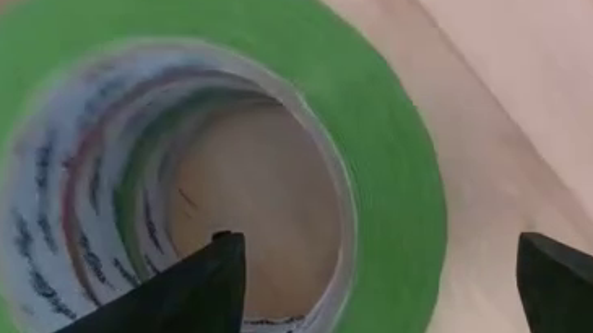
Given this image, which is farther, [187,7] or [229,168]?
[229,168]

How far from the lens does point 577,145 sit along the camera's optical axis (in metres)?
0.168

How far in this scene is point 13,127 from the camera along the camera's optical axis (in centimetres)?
11.7

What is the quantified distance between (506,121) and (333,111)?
9.1 cm

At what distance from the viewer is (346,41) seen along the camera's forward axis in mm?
104

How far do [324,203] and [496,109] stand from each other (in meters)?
0.066

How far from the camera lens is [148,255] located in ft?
0.569

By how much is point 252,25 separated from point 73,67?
3.9cm

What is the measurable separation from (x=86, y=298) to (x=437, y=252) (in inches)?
3.61

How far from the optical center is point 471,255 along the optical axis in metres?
0.174

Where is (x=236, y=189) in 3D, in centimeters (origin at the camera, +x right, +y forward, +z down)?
(-2.0, 18.5, 0.8)

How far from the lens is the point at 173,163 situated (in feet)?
0.607

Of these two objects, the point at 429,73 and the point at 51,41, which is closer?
the point at 51,41

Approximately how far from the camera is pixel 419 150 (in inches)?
4.08

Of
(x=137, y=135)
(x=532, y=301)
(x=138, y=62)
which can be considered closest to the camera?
(x=532, y=301)

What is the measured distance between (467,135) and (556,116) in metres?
0.030

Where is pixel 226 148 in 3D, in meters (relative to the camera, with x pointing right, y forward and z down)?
(-0.024, 0.185, -0.006)

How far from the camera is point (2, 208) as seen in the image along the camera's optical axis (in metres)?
0.121

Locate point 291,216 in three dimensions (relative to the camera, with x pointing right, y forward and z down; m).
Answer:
(-0.001, 0.183, 0.017)

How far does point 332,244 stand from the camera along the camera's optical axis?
181 mm

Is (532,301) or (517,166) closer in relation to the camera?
(532,301)

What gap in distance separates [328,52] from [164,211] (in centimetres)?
10.5

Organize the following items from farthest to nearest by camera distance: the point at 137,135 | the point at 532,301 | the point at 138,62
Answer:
1. the point at 137,135
2. the point at 138,62
3. the point at 532,301
